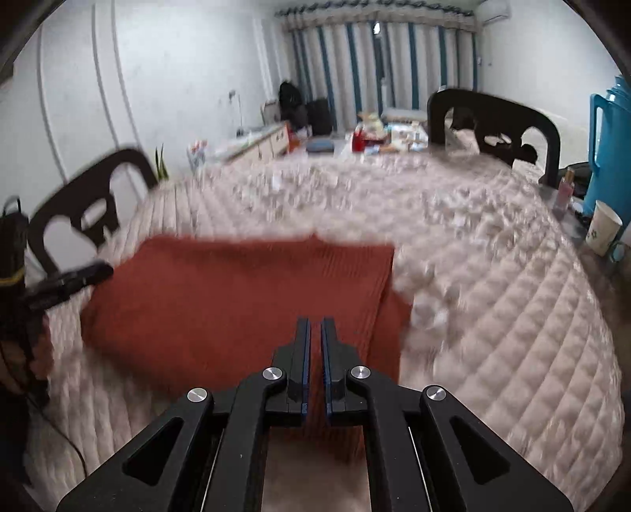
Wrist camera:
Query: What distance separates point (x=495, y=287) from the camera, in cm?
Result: 19.4
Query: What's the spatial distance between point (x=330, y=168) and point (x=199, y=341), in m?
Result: 0.404
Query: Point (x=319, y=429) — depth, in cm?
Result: 9.5
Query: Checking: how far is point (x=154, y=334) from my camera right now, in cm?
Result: 15.0
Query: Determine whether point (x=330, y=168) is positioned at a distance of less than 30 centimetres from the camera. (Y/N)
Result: N
